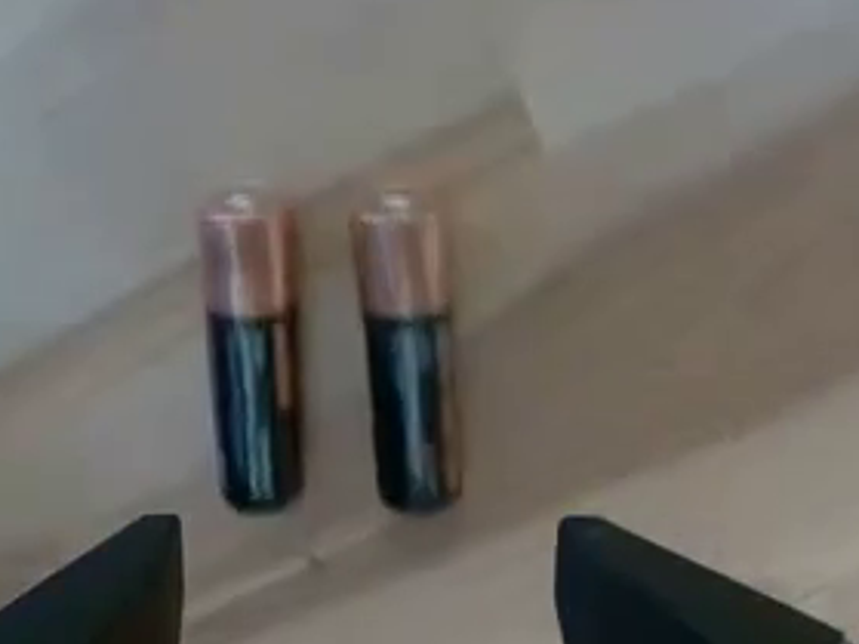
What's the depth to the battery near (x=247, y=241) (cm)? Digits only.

14.6

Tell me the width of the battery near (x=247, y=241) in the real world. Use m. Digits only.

0.013

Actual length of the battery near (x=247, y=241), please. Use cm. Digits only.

5.0

